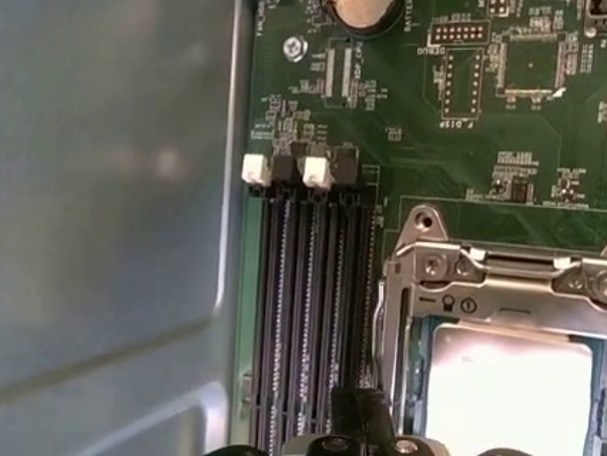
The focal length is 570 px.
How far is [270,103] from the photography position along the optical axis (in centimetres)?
18.6

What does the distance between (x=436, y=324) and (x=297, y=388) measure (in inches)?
2.16

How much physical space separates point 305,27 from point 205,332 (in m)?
0.10

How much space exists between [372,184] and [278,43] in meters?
0.06

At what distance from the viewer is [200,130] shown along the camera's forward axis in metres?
0.17

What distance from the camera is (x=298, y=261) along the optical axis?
0.18m

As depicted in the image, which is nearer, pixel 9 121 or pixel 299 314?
pixel 9 121

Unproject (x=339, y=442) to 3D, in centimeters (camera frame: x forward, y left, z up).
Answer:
(11.8, -0.8, -4.5)

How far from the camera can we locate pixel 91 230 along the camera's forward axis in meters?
0.14

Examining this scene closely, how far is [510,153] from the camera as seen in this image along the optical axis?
0.16 meters

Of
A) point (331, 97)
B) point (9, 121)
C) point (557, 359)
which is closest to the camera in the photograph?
point (9, 121)

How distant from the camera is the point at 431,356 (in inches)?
6.47

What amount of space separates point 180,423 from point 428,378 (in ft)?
0.27

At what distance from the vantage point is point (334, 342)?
0.596 ft

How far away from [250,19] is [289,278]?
0.283 ft

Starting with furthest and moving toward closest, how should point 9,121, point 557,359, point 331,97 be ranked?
point 331,97
point 557,359
point 9,121

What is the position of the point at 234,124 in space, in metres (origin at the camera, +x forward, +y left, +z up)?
(0.186, 0.023, 0.034)

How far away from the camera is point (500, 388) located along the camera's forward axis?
0.515 ft

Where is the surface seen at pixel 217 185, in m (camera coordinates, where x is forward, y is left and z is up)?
(0.184, 0.028, 0.014)

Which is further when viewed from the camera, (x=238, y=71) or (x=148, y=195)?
(x=238, y=71)

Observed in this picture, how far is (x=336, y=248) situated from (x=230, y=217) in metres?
0.04

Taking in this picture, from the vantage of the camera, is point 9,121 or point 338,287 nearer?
point 9,121

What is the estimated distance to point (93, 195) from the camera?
0.445 ft
